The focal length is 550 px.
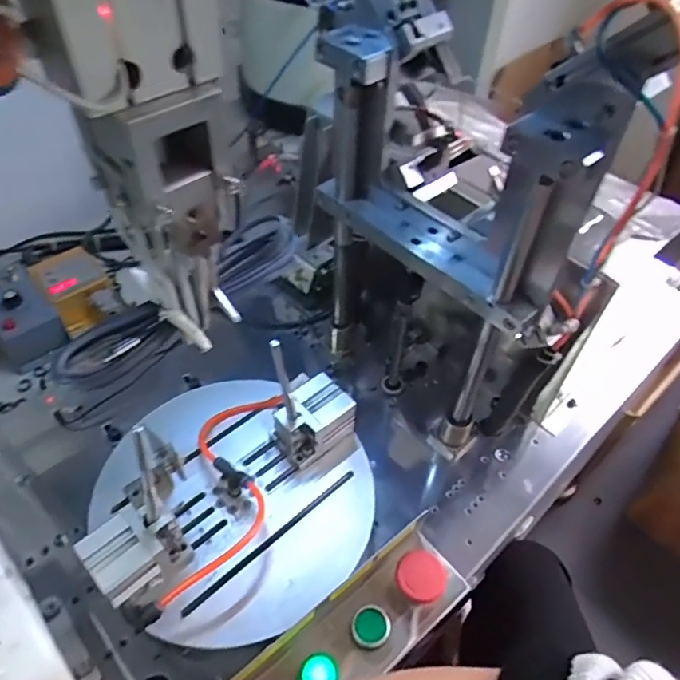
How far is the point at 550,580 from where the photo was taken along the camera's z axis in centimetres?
68.1

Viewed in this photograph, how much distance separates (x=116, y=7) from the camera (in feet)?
0.64

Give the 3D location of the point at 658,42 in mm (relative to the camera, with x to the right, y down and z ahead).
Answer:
(168, -157, 288)

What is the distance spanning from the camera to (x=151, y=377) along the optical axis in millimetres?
662

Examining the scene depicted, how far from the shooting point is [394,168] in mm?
502

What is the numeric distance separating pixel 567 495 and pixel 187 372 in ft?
3.13

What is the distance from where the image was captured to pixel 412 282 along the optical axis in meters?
0.53

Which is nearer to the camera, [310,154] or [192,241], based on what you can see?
[192,241]

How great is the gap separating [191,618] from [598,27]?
1.694ft

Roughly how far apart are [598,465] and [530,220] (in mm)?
980

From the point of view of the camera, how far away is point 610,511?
4.020 ft

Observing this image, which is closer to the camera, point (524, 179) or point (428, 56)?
point (524, 179)

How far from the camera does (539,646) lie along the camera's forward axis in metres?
0.67

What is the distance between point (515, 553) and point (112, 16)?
0.72 m

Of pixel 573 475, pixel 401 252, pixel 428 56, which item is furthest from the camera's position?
pixel 573 475

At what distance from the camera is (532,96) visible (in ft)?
1.23

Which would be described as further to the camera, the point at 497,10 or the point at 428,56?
the point at 497,10

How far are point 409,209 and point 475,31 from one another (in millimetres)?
483

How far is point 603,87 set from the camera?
12.79 inches

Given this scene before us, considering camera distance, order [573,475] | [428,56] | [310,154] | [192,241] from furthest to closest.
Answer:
[573,475]
[310,154]
[428,56]
[192,241]

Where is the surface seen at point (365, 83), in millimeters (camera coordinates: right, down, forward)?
(20, -202, 434)

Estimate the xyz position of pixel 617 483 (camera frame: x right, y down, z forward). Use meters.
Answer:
(0.608, 0.314, 1.201)

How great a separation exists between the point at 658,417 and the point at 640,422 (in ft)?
0.12
